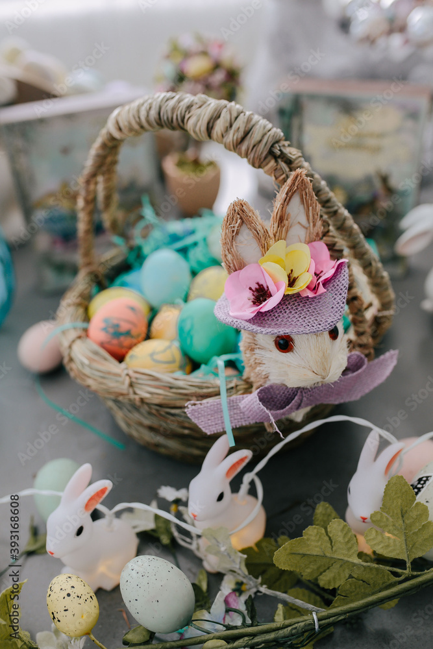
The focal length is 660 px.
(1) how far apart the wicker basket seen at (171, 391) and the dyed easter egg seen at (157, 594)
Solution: about 126 mm
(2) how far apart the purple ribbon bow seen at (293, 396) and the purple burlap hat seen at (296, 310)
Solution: about 65 mm
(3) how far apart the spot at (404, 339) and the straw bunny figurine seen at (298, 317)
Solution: about 291 mm
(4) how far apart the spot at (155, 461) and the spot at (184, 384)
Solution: about 111 mm
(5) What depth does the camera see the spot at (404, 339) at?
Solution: about 640 mm
